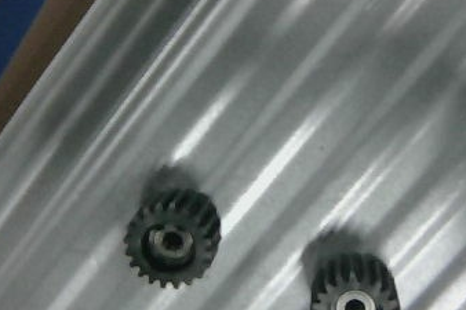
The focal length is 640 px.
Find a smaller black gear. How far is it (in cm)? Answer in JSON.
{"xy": [174, 234], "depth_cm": 15.7}
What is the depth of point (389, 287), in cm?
15.3
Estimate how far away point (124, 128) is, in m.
0.157
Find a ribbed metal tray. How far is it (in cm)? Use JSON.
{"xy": [422, 21], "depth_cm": 14.9}
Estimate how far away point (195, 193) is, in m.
0.159
